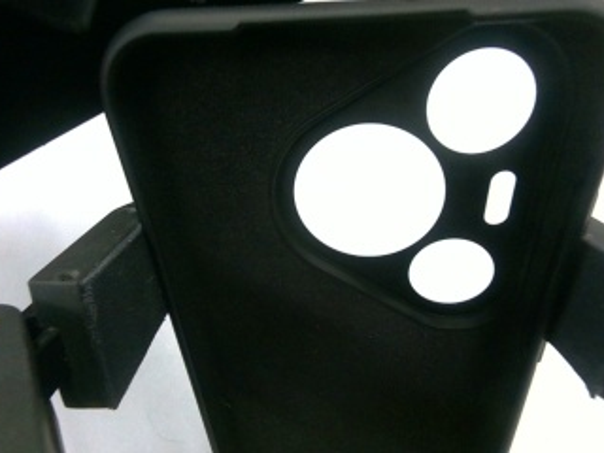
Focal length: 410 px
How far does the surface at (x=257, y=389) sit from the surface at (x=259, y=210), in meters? About 0.044 m, straight-line.
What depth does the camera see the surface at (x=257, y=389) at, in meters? 0.093 m, roughly.
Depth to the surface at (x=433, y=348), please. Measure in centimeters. Depth: 8.2 cm.
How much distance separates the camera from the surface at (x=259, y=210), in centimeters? Approximately 7.4 cm.
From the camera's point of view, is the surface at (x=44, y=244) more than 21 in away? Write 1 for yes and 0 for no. 0
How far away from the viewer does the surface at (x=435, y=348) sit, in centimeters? That's 8.1 cm.
